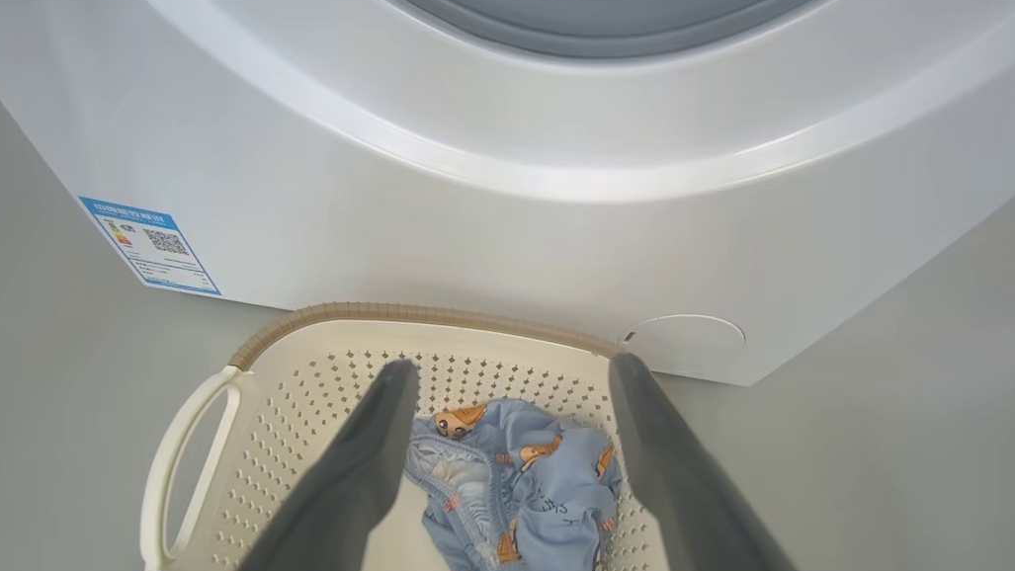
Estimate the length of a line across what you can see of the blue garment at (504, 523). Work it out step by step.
True size ≈ 14.7 cm
Opposite edges: (422, 523), (615, 523)
Apparent size = 615 - 422 = 193 px
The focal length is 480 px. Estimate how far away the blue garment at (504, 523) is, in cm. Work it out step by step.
Distance from the camera = focal length * true size / apparent size = 480 * 14.7 / 193 = 36.6 cm
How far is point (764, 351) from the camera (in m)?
0.447
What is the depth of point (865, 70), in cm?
23.7
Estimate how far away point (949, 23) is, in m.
0.215
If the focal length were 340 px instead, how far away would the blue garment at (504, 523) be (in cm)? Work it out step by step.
Distance from the camera = focal length * true size / apparent size = 340 * 14.7 / 193 = 25.9 cm
